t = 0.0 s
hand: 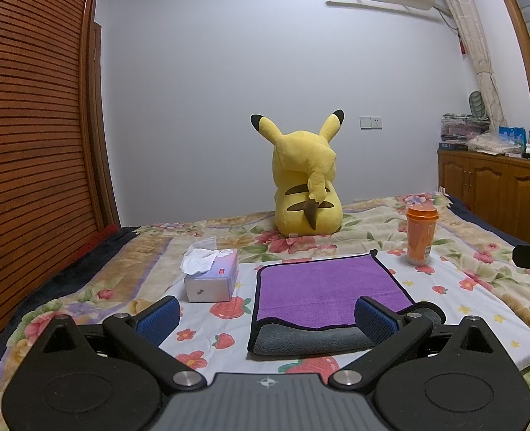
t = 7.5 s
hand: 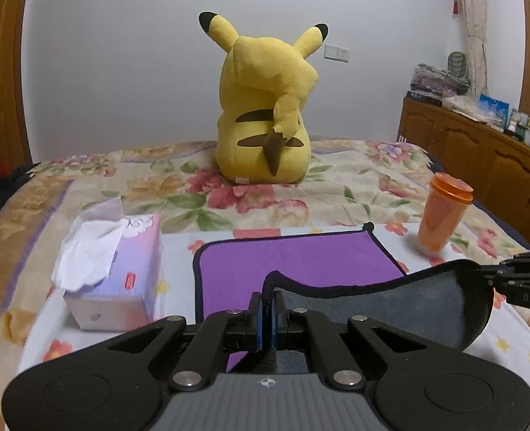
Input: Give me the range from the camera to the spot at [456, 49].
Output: 54.7 in.
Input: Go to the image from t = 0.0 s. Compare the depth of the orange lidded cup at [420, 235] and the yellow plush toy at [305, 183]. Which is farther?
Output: The yellow plush toy.
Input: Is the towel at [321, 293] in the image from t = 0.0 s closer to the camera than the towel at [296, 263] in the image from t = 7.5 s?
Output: Nope.
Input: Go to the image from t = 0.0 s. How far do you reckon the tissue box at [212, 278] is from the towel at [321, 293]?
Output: 8.4 in.
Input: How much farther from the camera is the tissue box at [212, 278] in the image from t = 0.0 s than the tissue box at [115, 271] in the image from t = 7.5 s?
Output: 10.5 in.
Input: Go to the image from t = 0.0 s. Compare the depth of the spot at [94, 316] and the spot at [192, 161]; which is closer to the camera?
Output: The spot at [94, 316].
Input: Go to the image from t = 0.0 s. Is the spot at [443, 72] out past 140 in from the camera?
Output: Nope.
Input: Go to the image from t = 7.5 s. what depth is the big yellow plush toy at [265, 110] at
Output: 22.7 in.
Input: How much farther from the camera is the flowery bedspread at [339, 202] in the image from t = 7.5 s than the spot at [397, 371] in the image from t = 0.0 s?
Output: 21.0 in.
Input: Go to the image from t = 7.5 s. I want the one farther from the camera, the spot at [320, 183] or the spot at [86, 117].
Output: The spot at [86, 117].
